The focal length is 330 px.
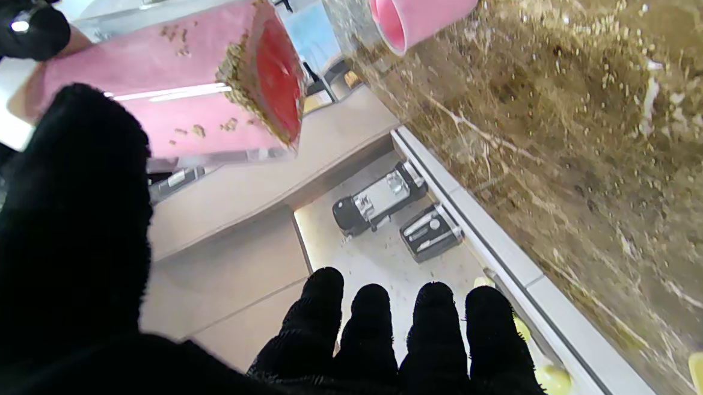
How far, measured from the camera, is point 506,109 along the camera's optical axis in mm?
332

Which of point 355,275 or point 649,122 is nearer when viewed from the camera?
point 649,122

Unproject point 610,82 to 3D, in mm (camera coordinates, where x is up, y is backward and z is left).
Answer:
(74, -214, -167)

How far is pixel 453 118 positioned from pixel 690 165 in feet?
0.932

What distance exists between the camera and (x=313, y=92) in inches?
40.70

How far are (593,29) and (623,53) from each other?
24 mm

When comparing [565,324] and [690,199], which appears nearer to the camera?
[690,199]

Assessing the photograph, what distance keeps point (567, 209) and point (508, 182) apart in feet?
0.295

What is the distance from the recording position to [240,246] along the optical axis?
32.46 inches

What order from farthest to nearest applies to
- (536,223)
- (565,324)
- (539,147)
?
(565,324) → (536,223) → (539,147)

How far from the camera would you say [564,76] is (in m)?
0.245

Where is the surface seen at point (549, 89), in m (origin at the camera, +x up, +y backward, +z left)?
(0.086, -0.265, -0.157)

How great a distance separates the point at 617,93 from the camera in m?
0.214

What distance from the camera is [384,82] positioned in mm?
647

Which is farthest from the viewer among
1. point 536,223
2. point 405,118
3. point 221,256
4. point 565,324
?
point 221,256

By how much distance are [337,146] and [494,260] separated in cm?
48.6

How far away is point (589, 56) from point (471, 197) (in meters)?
0.406

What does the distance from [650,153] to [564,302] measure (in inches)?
13.46

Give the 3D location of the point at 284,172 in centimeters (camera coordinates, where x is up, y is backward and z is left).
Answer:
(6.7, -89.7, 18.3)

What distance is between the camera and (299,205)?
88.3 cm

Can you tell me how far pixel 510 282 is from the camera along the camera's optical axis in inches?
22.09

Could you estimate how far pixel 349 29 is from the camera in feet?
2.208

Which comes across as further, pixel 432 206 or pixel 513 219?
pixel 432 206
